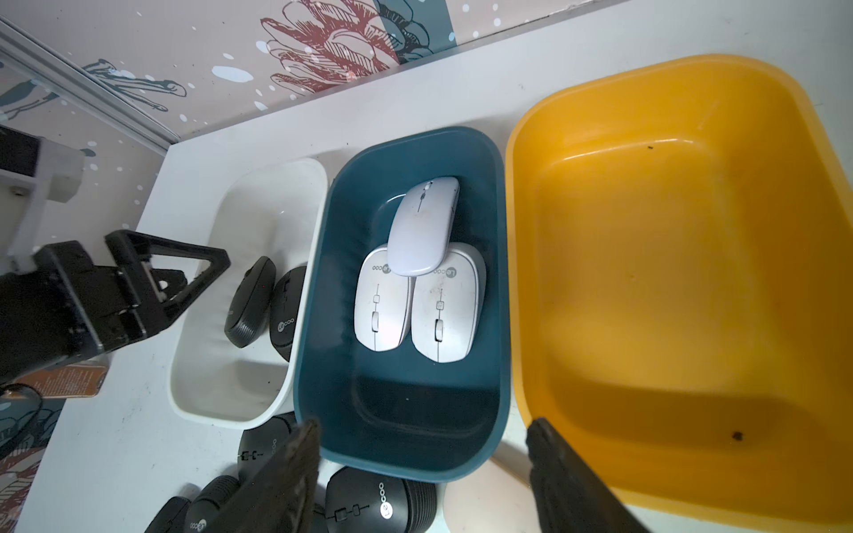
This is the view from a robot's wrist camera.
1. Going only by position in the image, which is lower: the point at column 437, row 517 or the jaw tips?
the point at column 437, row 517
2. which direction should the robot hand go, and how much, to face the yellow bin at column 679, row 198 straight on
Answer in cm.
20 centimeters to the right; 3 centimeters up
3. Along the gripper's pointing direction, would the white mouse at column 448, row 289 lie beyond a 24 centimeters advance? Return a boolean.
false
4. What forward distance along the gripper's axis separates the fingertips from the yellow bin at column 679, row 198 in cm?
about 17 centimeters
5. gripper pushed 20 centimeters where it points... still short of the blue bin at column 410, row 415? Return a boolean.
false
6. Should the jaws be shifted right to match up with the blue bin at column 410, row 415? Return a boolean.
false
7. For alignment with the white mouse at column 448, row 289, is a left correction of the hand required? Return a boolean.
false
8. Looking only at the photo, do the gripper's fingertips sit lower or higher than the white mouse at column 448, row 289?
lower
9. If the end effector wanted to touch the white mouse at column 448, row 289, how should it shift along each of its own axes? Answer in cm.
2 centimeters to the right; 4 centimeters down; 15 centimeters forward
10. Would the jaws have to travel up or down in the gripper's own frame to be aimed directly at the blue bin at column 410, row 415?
down
